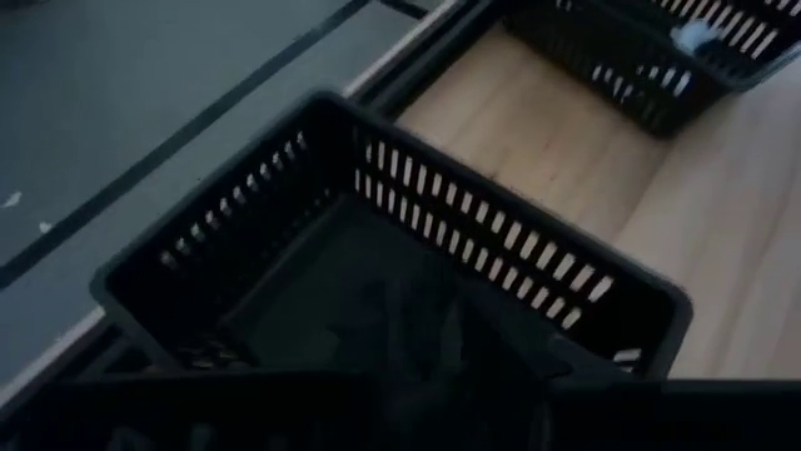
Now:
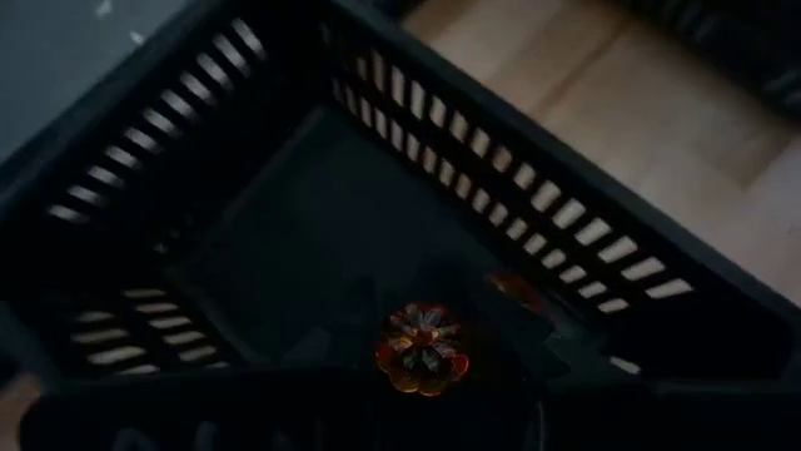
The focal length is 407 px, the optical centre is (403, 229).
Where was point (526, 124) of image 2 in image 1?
moved
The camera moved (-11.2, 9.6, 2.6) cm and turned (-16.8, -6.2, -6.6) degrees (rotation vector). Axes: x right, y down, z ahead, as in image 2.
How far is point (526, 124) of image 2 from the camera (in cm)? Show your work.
Match in image 1: it moved, so can't triangulate
Depth ≈ 8.9 cm
